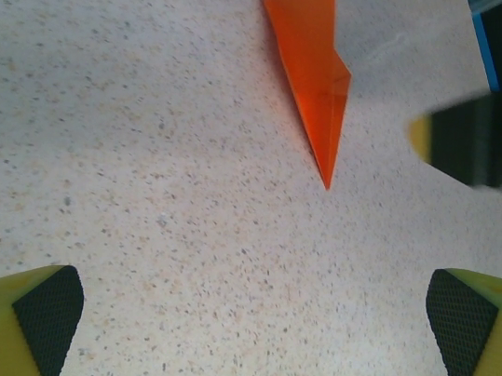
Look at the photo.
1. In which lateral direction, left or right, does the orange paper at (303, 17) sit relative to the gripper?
right
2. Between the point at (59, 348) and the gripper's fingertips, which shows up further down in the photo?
the point at (59, 348)
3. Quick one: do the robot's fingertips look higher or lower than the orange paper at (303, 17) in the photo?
lower
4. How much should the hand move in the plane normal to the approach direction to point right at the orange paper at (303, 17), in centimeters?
4.5 to the right; 3.1 up
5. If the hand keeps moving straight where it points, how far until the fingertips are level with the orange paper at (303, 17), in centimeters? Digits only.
30.0
